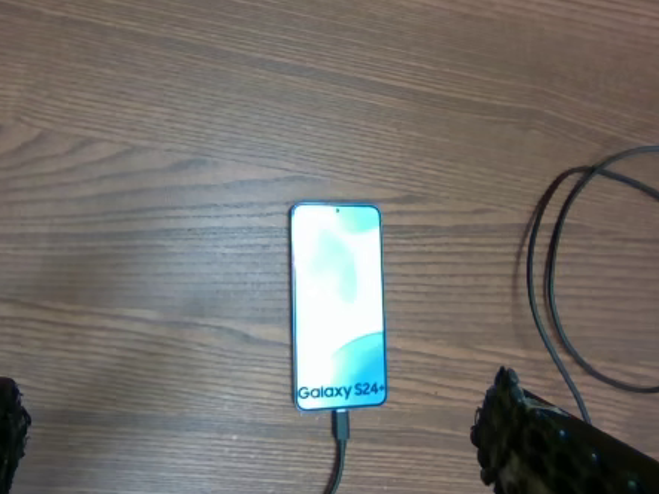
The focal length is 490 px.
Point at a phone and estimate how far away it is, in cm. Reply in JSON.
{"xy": [339, 348], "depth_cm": 37.1}
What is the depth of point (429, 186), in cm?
41.3
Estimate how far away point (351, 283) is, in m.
0.378
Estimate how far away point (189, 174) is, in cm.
36.7
